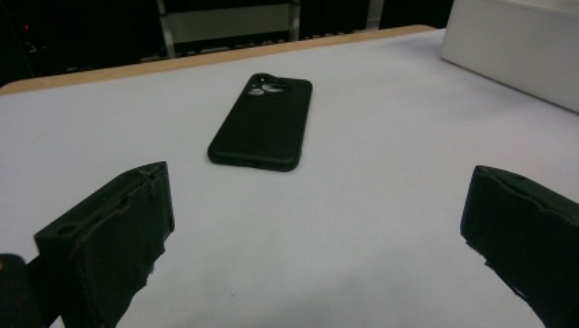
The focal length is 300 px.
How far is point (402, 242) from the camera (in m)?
0.195
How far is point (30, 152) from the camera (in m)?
0.252
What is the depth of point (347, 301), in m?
0.163
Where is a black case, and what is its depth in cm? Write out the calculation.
Location: (264, 123)
Edge pixels: (227, 116), (305, 129)
Span in pixels = sqrt((305 - 227)**2 + (129 - 116)**2) = 79 px
Real span ~ 7.7 cm
Distance from the camera = focal length * real span / span in pixels = 300 * 7.7 / 79 = 29.2 cm
